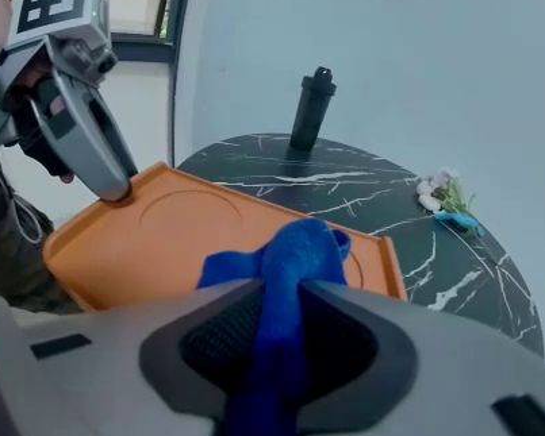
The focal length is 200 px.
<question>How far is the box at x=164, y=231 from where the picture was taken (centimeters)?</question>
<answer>approx. 14.7 cm</answer>
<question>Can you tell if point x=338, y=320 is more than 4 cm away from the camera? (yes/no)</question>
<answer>yes</answer>
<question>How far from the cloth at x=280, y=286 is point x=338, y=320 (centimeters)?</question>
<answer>approx. 3.7 cm</answer>
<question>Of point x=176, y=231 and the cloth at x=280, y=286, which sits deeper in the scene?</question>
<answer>point x=176, y=231</answer>
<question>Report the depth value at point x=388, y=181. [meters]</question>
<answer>approx. 0.501 m</answer>
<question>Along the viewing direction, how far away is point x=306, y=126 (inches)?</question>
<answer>approx. 19.1 in</answer>
